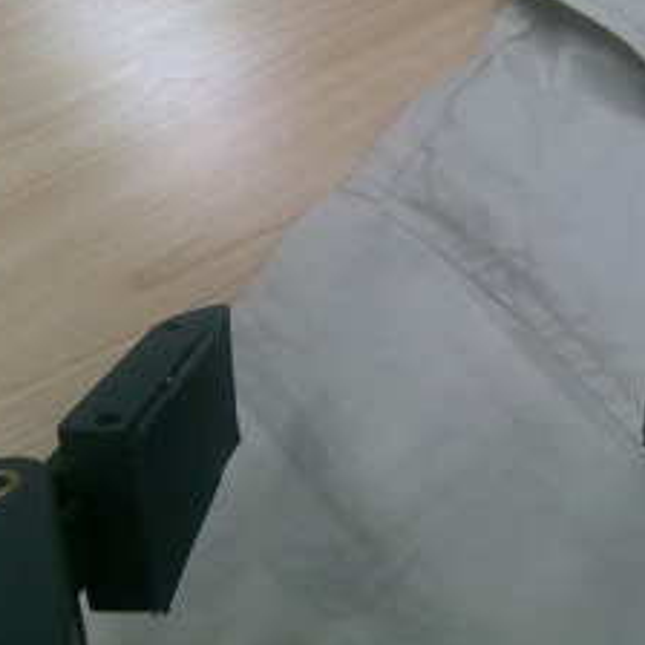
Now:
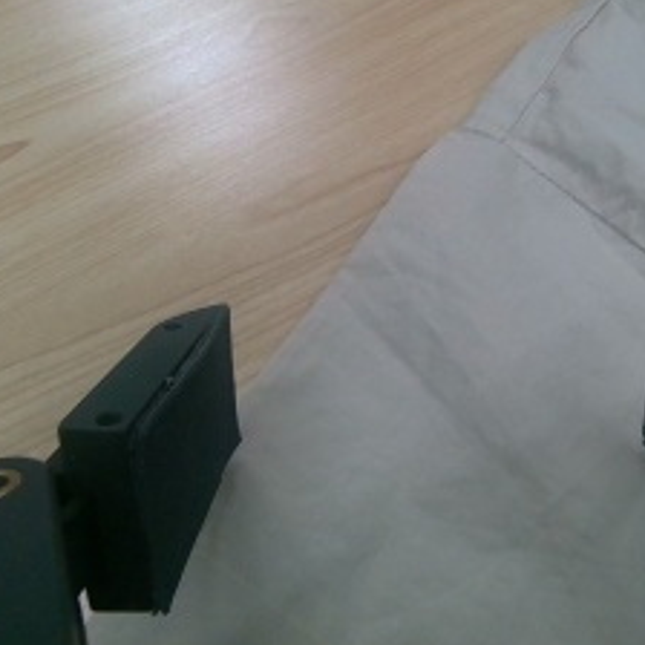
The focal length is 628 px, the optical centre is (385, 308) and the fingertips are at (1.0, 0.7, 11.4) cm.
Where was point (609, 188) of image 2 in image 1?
[476, 247]
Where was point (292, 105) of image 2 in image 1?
[182, 168]
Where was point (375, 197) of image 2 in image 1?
[256, 261]
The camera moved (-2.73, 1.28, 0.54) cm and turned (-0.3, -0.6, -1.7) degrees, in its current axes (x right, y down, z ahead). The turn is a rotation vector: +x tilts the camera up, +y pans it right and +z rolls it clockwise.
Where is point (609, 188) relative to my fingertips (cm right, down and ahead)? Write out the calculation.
Match in image 1: (476, 247)
Lens distortion: small
Corrected for the turn = (476, 247) rotated by (0.3, 0.6, 1.7) degrees = (485, 246)
Parallax in x = 485 - 609 = -124 px
Pixels from centre = 485 - 385 = 100 px
Depth = (focal length × move right - pixels from centre × move ahead) / parallax = (628 × (-2.73) - 100 × 0.54) / (-124) = (-1714.44 - 54) / (-124) = -1768.44 / (-124) = 14.3 cm
Right of the camera = (x - centre x) × depth / focal length = (609 - 385) × 14.3 / 628 = 5.1 cm
Down from the camera = (y - centre y) × depth / focal length = (188 - 308) × 14.3 / 628 = -2.7 cm
Offset = (right, down, depth) - fingertips = (5.1, -2.7, 14.3) - (1.0, 0.7, 11.4) = (4.1, -3.4, 2.9) cm
Would the fingertips close on that exact spot? no
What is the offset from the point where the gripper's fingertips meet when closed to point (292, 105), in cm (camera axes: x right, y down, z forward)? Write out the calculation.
Match in image 1: (182, 168)
Lens distortion: small
Corrected for the turn = (182, 168) rotated by (0.3, 0.6, 1.7) degrees = (193, 159)
Parallax in x = 193 - 292 = -99 px
Pixels from centre = 193 - 385 = -192 px
Depth = (focal length × move right - pixels from centre × move ahead) / parallax = (628 × (-2.73) - (-192) × 0.54) / (-99) = (-1714.44 - (-103.68)) / (-99) = -1610.76 / (-99) = 16.3 cm
Right of the camera = (x - centre x) × depth / focal length = (292 - 385) × 16.3 / 628 = -2.4 cm
Down from the camera = (y - centre y) × depth / focal length = (105 - 308) × 16.3 / 628 = -5.3 cm
Offset = (right, down, depth) - fingertips = (-2.4, -5.3, 16.3) - (1.0, 0.7, 11.4) = (-3.4, -6.0, 4.9) cm
Would the fingertips close on that exact spot? no
